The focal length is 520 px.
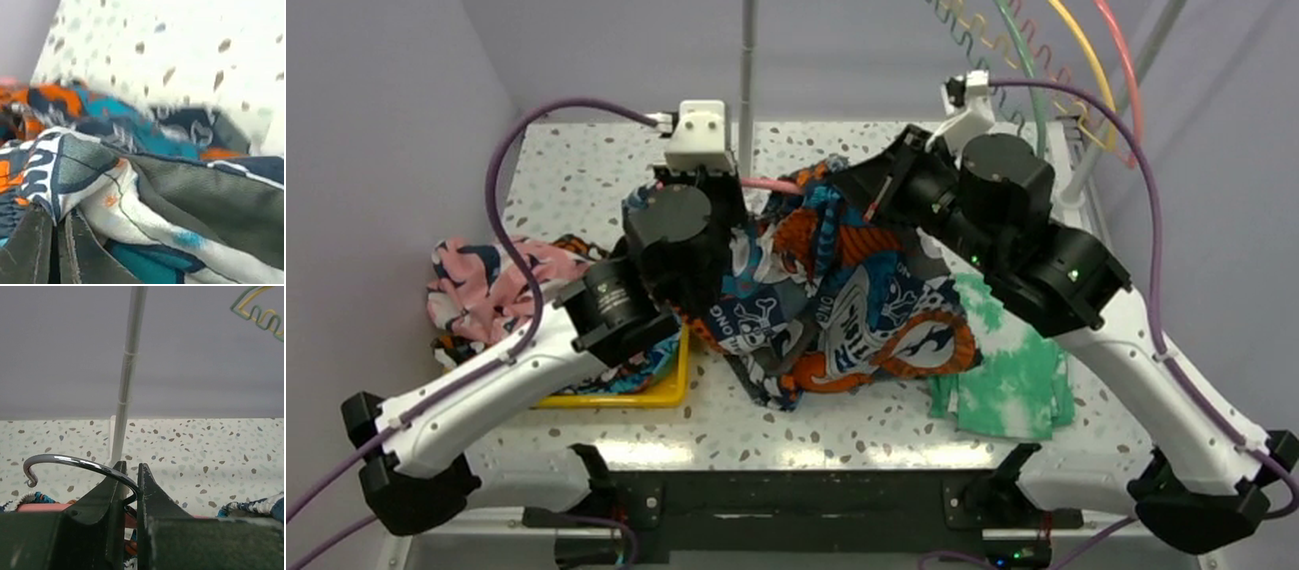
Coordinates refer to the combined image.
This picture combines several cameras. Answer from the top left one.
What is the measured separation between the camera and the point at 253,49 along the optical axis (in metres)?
0.630

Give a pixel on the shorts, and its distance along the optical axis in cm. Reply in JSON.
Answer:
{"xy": [221, 209], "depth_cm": 18.7}

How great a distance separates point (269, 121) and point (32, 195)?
19.28 inches

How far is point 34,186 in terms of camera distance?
128 mm

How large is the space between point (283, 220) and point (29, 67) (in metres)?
0.752

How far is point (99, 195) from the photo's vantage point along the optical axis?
5.62 inches

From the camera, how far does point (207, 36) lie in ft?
2.216

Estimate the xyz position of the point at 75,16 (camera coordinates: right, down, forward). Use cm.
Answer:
(-10.9, -20.5, 84.4)

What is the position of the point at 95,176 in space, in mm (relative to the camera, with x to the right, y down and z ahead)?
(-13, 9, 138)

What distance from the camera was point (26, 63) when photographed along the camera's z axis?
2.906 feet

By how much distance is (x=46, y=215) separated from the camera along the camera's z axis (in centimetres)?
12.7

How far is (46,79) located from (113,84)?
0.147 meters

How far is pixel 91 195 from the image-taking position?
141 mm

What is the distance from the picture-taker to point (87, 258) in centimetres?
9.9
